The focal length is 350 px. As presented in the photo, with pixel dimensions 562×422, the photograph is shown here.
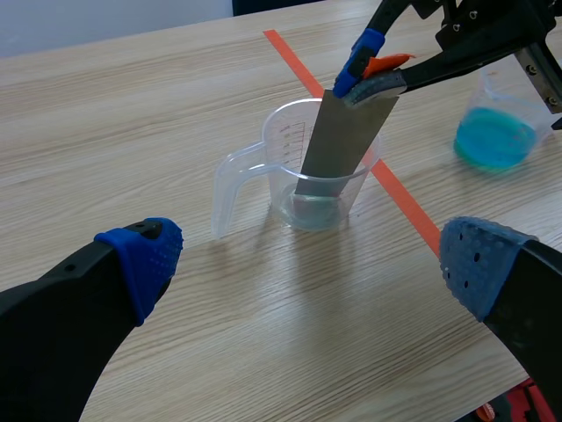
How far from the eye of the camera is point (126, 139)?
0.386 m

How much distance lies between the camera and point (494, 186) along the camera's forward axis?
35.5 cm

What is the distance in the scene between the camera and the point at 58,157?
368 millimetres

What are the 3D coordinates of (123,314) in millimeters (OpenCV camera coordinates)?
(-43, 26, 92)

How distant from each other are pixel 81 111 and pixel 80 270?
0.416m

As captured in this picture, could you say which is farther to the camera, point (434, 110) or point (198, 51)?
point (198, 51)

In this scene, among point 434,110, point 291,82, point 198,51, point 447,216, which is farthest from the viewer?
point 198,51

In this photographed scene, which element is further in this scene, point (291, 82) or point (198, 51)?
point (198, 51)

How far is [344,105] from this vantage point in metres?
0.205

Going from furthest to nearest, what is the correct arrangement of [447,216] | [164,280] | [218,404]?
[447,216]
[218,404]
[164,280]

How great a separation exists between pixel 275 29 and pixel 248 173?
37.6 centimetres

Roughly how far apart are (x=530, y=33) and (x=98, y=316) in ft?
0.726

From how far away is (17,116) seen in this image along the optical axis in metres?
0.406

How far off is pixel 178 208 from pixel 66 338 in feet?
0.873

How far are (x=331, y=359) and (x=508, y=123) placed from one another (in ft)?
0.888

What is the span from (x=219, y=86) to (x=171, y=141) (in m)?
0.112

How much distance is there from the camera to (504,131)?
330 mm

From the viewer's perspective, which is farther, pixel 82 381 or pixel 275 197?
pixel 275 197

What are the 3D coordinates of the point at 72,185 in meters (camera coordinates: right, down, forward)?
(-0.214, -0.033, 0.346)

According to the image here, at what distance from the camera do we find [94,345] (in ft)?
0.269

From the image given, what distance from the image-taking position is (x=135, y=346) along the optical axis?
0.840 ft

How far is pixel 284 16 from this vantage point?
564 mm

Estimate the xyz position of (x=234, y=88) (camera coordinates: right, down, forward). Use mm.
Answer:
(-63, -167, 445)
